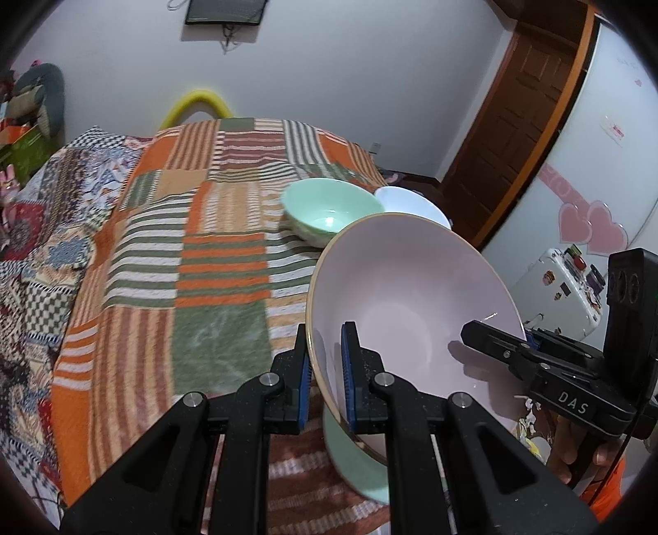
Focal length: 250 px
Depth-wise, of the pale green dish at [357, 465] and the small green bowl at [329, 211], the nearer is the pale green dish.
The spot at pixel [161, 175] sits deeper in the scene than the spot at pixel [160, 264], by 19.2 cm.
From the lens, the wooden door at [514, 135] is about 137.5 cm away.
Comparing the spot at pixel [298, 429] and the spot at pixel [211, 369], the smaller distance from the camera belongs to the spot at pixel [298, 429].
The spot at pixel [504, 180] sits 153.4 cm from the camera.
A straight line from the spot at pixel [160, 264] to the wooden door at [514, 135] would be 223.1 cm long.
